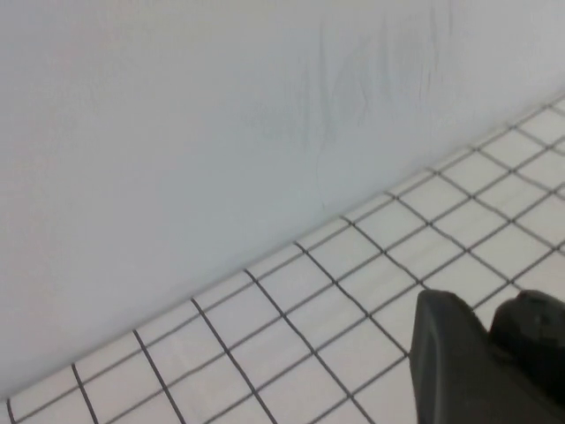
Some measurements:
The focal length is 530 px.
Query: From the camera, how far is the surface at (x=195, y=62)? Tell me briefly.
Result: From the viewpoint of this photo, the surface at (x=195, y=62) is 32.4 cm away.
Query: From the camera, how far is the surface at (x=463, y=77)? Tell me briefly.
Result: From the viewpoint of this photo, the surface at (x=463, y=77) is 46.7 cm away.
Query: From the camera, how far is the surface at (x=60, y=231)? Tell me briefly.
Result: From the viewpoint of this photo, the surface at (x=60, y=231) is 33.8 cm away.
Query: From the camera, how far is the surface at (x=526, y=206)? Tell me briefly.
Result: From the viewpoint of this photo, the surface at (x=526, y=206) is 44.0 cm away.
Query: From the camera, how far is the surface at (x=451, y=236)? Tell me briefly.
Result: From the viewpoint of this photo, the surface at (x=451, y=236) is 43.0 cm away.
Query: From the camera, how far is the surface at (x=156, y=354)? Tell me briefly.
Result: From the viewpoint of this photo, the surface at (x=156, y=354) is 39.2 cm away.
